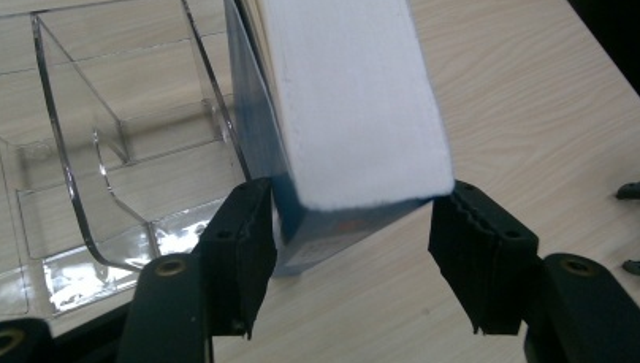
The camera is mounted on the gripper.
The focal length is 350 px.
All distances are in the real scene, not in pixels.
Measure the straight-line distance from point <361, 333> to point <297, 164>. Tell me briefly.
The distance of point <361, 333> from point <297, 164> is about 231 millimetres.
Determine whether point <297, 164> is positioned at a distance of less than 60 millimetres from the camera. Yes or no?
no
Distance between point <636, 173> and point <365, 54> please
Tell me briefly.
The distance separating point <636, 173> and point <365, 54> is roughly 457 millimetres.
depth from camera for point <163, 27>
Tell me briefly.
Measured from the camera, point <163, 27> is 222 millimetres away.
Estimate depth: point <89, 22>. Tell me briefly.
Point <89, 22> has a depth from the camera of 199 millimetres.
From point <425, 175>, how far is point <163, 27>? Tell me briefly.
distance from point <425, 175> to point <163, 27> is roughly 206 millimetres
